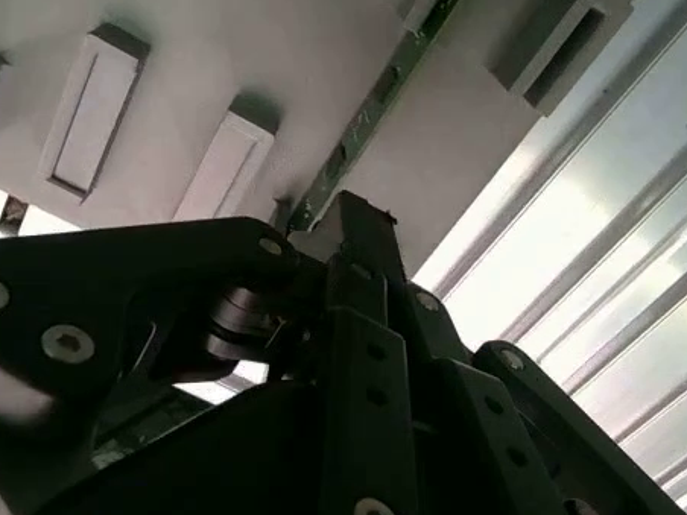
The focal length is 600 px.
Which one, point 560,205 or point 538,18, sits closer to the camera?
point 538,18

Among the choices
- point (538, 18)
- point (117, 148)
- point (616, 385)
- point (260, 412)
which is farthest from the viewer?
point (616, 385)

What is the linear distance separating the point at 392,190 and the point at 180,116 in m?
0.08

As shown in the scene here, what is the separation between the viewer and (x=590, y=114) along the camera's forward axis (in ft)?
0.68

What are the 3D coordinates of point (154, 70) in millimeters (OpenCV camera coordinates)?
(-61, -61, 192)

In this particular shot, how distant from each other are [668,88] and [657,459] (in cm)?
18.2

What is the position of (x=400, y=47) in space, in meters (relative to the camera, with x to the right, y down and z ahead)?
(0.017, -0.065, 0.187)

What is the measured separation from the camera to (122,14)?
184mm

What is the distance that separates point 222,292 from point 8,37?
138mm

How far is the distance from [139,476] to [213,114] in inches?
6.08

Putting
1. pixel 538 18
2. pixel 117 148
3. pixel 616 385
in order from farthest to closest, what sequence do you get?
1. pixel 616 385
2. pixel 117 148
3. pixel 538 18

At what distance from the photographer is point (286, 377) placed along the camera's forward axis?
114mm

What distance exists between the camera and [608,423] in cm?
28.1

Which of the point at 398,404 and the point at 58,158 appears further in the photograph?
the point at 58,158

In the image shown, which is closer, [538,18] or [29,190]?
[538,18]

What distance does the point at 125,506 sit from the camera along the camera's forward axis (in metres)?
0.06

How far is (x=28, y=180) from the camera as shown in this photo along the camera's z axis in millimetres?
213

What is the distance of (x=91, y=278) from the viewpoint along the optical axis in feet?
0.28

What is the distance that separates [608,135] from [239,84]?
127 mm

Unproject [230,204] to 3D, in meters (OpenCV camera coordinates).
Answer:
(-0.039, -0.018, 0.206)

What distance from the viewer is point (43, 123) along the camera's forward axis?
7.93 inches

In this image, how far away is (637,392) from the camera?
0.891ft
